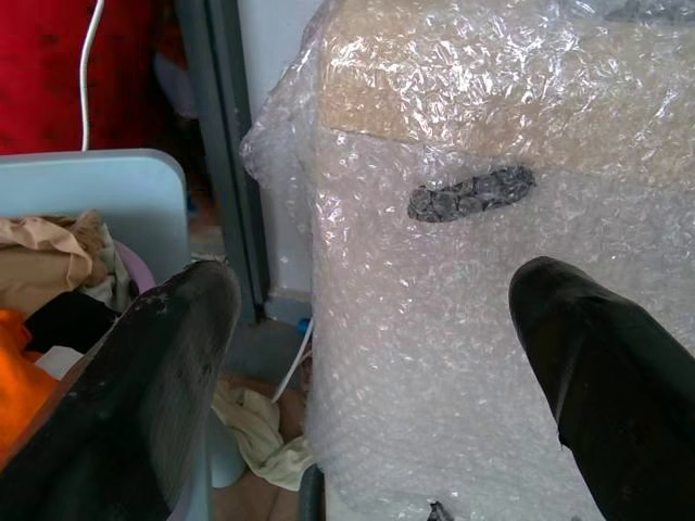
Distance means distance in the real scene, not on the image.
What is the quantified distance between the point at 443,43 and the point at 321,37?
0.054 m

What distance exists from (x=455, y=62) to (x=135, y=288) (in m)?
0.323

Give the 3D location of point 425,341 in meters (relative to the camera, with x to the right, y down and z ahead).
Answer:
(0.038, 0.043, 0.234)

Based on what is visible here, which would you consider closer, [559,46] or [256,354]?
[559,46]

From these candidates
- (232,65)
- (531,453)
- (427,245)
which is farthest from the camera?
(232,65)

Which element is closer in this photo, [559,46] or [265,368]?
[559,46]

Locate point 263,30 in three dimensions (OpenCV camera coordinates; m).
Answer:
(-0.151, -0.383, 0.730)

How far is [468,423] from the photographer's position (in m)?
0.252

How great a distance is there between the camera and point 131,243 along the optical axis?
0.471 metres

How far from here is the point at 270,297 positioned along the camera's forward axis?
41.22 inches

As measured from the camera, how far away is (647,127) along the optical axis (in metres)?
0.155

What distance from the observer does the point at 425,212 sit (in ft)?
0.645

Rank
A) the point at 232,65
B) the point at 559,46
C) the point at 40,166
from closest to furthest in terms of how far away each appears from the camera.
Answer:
the point at 559,46, the point at 40,166, the point at 232,65

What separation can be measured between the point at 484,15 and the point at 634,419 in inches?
5.84

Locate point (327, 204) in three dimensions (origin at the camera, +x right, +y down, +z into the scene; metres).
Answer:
(-0.013, -0.028, 0.222)

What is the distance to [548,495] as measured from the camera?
0.826ft

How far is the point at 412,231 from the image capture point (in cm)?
20.4

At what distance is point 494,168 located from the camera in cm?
17.8

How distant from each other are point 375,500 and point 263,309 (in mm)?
772

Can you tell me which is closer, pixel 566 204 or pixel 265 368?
pixel 566 204

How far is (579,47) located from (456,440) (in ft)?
0.697

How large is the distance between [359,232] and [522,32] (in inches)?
4.21

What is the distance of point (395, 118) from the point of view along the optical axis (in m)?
0.183
